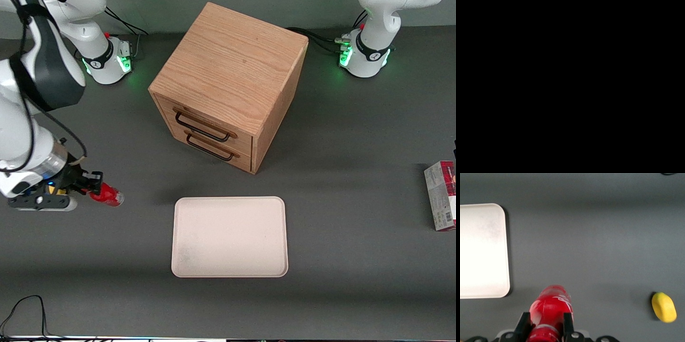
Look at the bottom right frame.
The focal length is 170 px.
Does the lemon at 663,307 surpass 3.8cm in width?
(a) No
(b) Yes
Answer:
(b) Yes
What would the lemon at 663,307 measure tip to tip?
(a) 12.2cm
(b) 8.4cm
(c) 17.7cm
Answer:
(b) 8.4cm
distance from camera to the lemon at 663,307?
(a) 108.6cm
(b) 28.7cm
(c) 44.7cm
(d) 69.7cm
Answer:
(c) 44.7cm
